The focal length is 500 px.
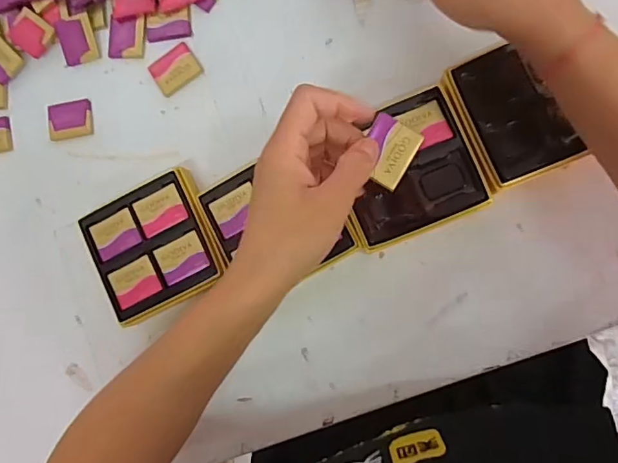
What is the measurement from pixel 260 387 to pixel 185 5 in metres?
0.328

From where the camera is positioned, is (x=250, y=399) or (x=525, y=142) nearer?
(x=525, y=142)

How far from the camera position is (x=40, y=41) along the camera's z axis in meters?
0.445

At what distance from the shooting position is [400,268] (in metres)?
0.389

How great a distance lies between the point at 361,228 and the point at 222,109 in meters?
0.160

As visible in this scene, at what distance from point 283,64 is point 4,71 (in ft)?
0.846

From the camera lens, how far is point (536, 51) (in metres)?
0.284

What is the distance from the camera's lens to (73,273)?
0.442 meters

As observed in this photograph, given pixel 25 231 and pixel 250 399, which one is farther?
pixel 25 231

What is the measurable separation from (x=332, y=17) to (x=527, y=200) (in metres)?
0.213

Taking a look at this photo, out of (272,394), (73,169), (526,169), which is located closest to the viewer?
(526,169)

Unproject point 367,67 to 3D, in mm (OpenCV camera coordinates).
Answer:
(47, -131, 401)

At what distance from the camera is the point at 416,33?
39.1 centimetres

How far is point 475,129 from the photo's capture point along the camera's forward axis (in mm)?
359

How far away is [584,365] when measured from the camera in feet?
1.679

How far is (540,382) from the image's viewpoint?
1.610ft

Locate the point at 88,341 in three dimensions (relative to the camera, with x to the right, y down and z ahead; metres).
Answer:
(-0.191, 0.095, 0.435)

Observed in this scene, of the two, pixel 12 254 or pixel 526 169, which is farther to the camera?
pixel 12 254

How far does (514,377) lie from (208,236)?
33.3 cm

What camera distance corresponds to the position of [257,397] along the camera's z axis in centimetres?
40.4

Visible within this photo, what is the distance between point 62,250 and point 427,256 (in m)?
0.313

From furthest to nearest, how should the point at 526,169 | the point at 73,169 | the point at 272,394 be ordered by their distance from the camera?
the point at 73,169
the point at 272,394
the point at 526,169

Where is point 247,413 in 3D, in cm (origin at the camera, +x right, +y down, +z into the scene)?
(-5.0, 14.7, 40.5)
